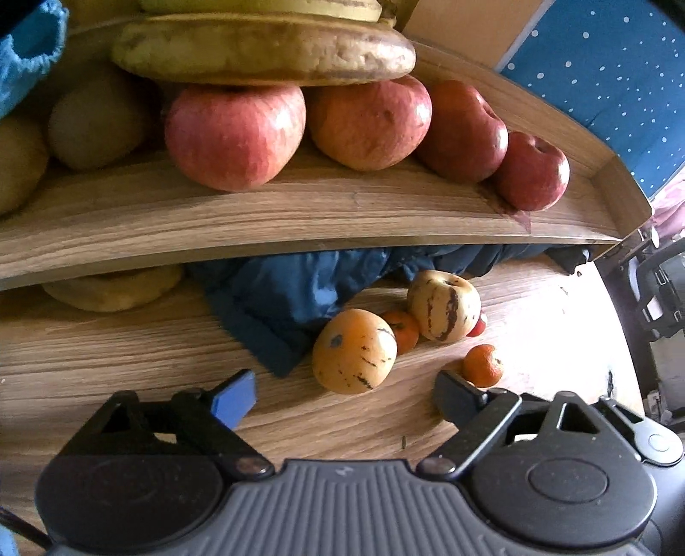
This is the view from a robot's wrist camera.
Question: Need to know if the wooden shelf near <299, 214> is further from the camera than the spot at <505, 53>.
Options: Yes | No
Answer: No

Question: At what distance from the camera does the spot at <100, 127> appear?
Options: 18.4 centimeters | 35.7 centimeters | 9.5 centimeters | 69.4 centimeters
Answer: 9.5 centimeters

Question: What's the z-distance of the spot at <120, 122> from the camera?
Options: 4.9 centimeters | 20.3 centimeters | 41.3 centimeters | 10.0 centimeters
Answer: 10.0 centimeters

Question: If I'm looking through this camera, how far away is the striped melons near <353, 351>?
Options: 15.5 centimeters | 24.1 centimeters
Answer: 15.5 centimeters

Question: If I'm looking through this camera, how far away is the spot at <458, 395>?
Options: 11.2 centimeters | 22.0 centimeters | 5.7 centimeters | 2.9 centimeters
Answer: 11.2 centimeters

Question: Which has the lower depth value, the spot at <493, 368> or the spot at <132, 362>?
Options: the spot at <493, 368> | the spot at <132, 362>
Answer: the spot at <132, 362>

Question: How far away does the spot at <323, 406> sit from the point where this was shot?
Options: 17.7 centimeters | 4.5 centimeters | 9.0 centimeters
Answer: 17.7 centimeters

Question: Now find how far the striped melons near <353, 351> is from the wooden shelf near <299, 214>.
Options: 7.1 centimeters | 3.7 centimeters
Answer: 7.1 centimeters

